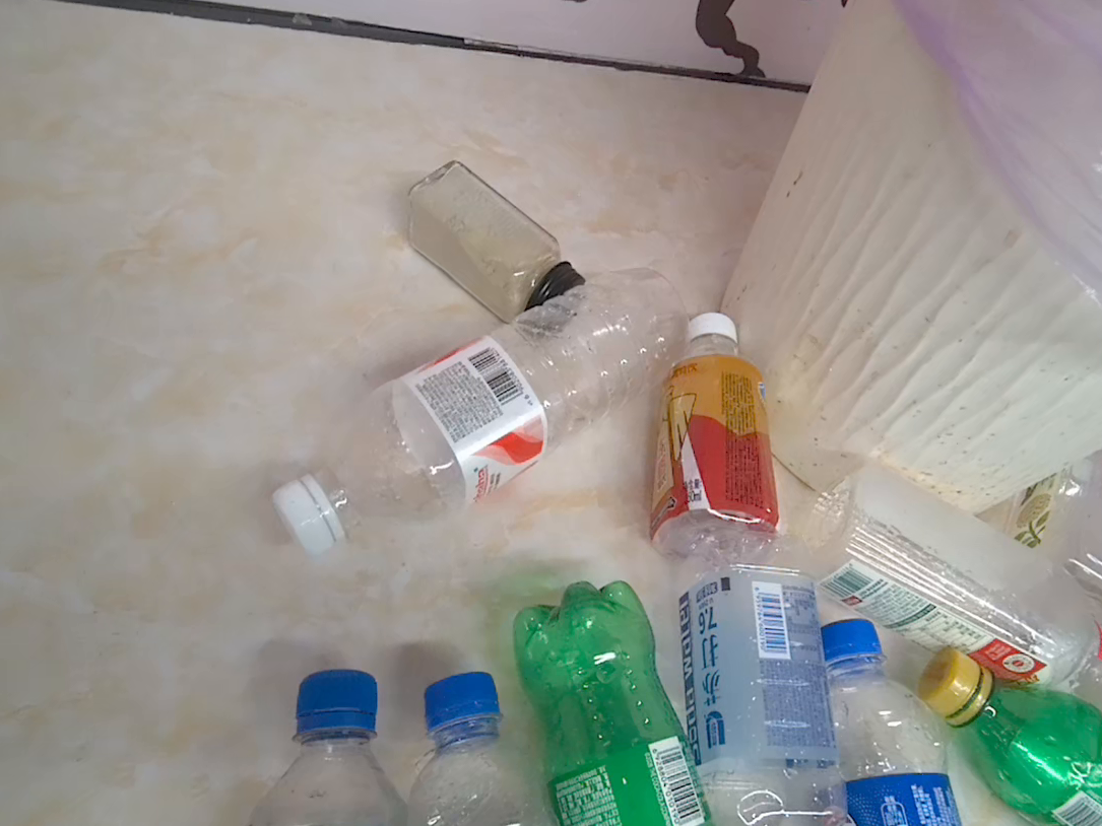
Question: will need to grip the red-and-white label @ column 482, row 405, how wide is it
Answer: 4.5 cm

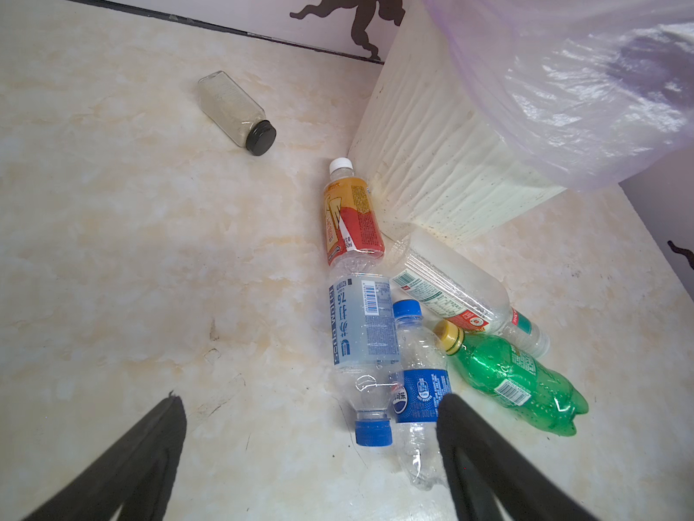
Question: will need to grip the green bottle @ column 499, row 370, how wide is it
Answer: 5.2 cm

